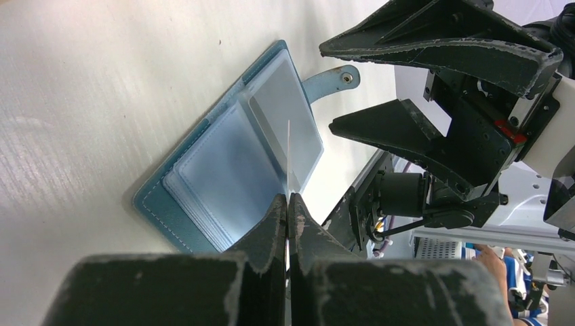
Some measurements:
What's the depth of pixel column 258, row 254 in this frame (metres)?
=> 0.076 metres
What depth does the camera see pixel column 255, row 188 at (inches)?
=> 7.1 inches
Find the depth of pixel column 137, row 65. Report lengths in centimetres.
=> 12.6 centimetres
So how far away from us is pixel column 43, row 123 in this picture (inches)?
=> 3.9 inches
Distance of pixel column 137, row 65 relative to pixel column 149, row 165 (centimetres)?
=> 4.4 centimetres
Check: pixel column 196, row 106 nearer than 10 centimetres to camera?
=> No
